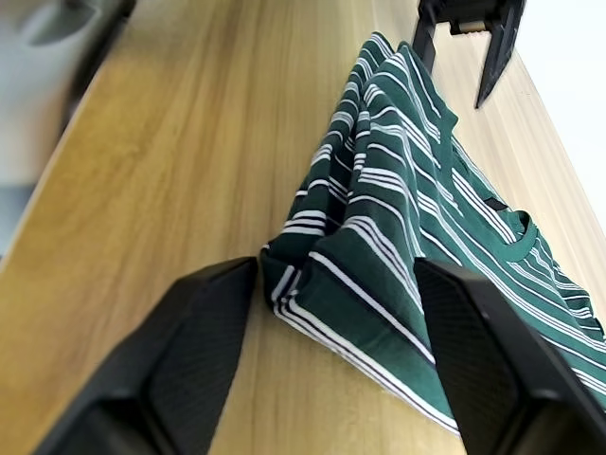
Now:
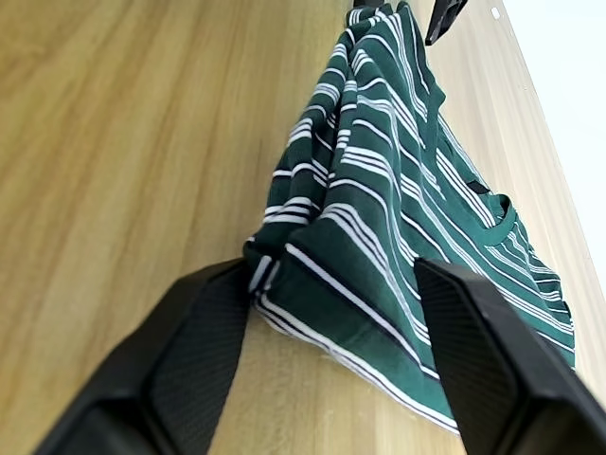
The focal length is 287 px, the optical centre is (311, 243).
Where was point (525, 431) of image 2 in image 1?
on the gripper
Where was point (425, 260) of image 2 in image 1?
on the gripper
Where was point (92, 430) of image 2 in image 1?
on the gripper
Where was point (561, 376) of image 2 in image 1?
on the gripper
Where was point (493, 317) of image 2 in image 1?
on the gripper
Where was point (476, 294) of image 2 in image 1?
on the gripper
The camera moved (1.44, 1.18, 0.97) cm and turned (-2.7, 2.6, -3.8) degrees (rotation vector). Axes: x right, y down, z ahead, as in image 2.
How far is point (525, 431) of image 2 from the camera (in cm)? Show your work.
Match in image 1: it moves with the camera, so can't triangulate
Depth ≈ 5.3 cm
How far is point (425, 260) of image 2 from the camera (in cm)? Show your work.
Match in image 1: it moves with the camera, so can't triangulate
Depth ≈ 9.3 cm
